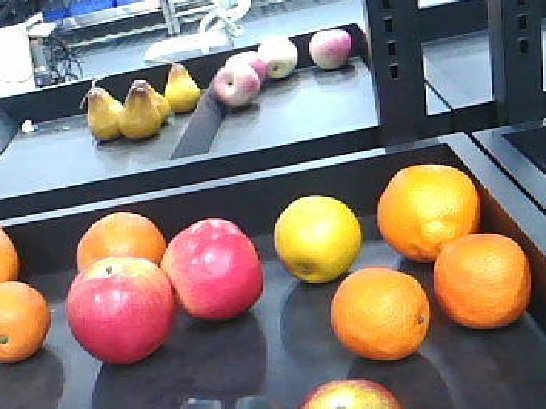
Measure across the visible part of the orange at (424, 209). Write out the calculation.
True size ≈ 9.3 cm
Opposite edges: (384, 238), (468, 178)
Apparent size = sqrt((468 - 384)^2 + (238 - 178)^2) = 103 px
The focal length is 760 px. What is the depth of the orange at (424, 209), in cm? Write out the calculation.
Distance = focal length * true size / apparent size = 760 * 9.3 / 103 = 68.6 cm
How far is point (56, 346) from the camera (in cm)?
74.3
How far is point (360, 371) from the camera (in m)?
0.596
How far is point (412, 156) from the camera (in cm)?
83.2
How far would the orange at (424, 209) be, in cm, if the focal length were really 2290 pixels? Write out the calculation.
Distance = focal length * true size / apparent size = 2290 * 9.3 / 103 = 206.8 cm
